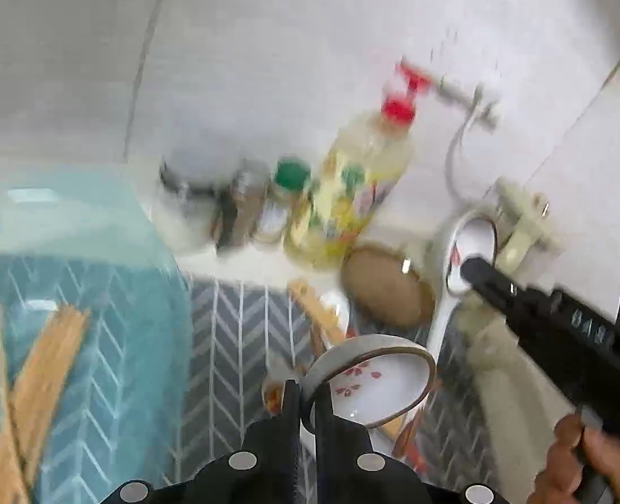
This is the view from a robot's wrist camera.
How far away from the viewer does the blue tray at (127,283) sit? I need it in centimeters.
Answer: around 31.4 centimeters
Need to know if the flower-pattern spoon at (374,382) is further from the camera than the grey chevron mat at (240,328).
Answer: no
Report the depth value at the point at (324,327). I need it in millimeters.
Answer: around 361 millimeters
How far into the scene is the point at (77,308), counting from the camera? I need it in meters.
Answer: around 0.271 meters
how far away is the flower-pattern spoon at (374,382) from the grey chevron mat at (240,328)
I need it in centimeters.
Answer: around 22.8 centimeters
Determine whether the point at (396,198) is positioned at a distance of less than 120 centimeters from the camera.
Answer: yes
